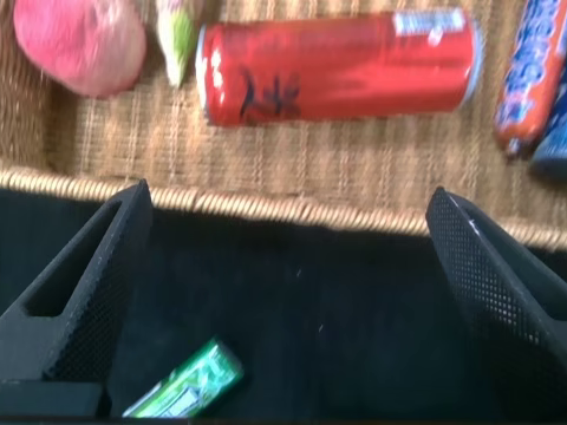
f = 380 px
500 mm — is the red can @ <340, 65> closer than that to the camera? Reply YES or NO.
YES.
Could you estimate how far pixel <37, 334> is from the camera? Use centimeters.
It's 7.1 cm away.
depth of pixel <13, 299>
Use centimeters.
25.3 cm, roughly.
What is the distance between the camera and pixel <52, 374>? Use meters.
Depth: 0.066 m.
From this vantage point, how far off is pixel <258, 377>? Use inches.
Maybe 9.9 in.
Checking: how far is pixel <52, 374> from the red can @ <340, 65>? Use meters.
Approximately 0.195 m.
